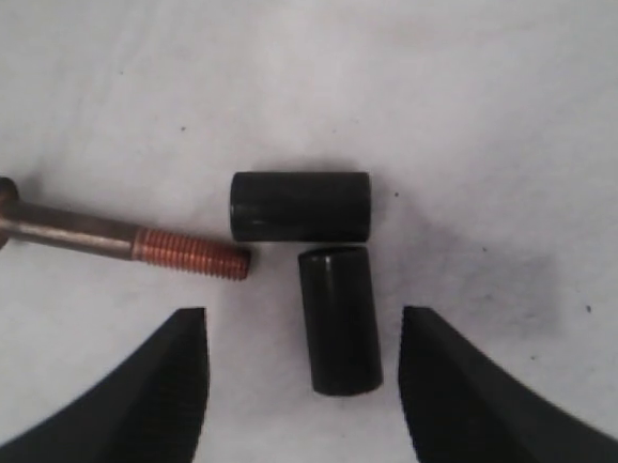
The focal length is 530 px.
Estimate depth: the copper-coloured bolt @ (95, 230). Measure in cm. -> It's 12.8 cm away.
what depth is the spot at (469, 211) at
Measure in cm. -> Close to 13.1 cm.
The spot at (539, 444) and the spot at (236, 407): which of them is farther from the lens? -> the spot at (236, 407)
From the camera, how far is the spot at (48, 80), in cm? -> It's about 13.1 cm away.
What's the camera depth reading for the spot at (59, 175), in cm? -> Roughly 13.3 cm.
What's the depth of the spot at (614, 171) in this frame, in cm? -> Close to 12.9 cm.
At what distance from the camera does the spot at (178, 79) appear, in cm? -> Looks like 13.0 cm.
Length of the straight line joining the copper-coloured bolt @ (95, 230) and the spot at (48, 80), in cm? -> Estimated: 4.0 cm.
